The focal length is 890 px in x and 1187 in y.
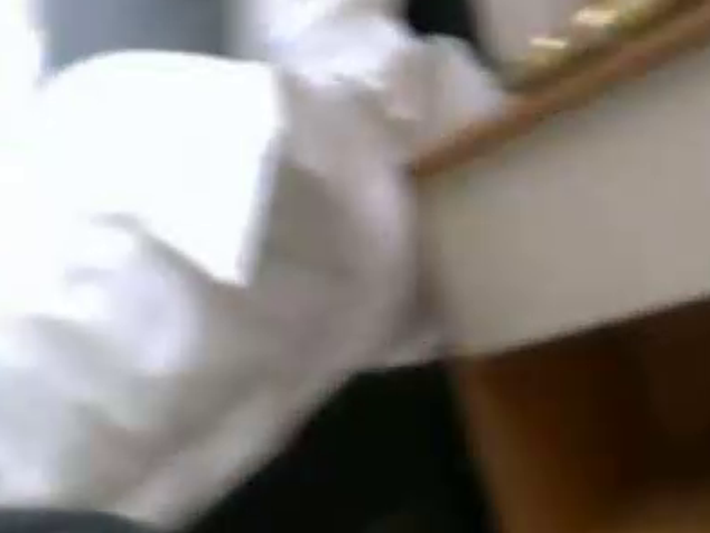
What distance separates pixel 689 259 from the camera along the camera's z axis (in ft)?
2.254

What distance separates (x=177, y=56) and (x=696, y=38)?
398 millimetres

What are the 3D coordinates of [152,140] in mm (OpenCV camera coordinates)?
(-156, -72, 707)

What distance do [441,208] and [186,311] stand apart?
0.858 ft

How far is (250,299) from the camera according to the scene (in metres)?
0.749

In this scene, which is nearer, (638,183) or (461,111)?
(638,183)

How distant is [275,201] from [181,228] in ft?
0.253

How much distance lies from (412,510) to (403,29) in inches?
17.42

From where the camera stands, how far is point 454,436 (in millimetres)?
995

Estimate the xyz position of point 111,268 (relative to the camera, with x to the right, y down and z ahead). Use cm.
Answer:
(-18.7, 0.2, 69.6)

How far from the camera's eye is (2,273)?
0.654 m

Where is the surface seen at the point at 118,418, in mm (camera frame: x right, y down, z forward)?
(-176, 86, 668)

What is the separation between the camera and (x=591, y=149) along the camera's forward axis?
28.41 inches

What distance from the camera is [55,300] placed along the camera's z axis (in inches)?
26.14

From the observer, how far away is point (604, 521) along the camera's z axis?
95.5 cm

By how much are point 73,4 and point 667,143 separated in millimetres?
690

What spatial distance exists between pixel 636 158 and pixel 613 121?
2.8 cm

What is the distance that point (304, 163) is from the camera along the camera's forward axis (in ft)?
2.338

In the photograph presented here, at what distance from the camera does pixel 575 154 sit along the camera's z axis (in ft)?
2.403

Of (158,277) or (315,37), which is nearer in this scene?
(158,277)

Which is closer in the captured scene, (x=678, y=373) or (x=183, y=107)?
(x=183, y=107)
